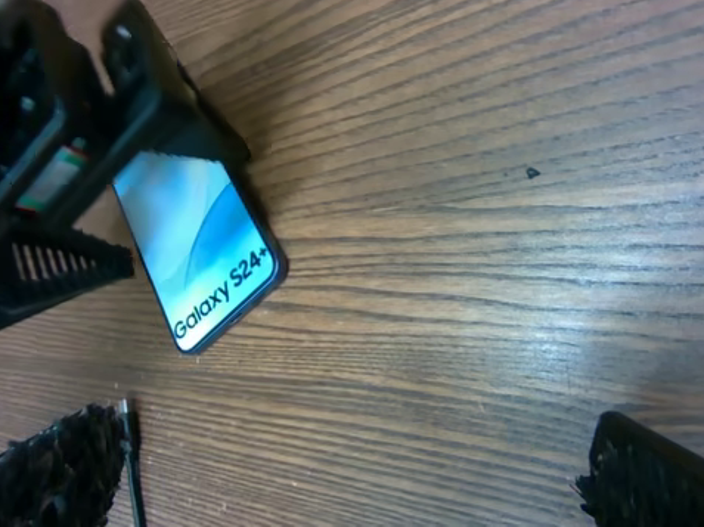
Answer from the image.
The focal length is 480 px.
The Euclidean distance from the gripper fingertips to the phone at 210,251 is 0.166 metres.
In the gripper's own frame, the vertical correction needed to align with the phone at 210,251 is 0.024 metres down.
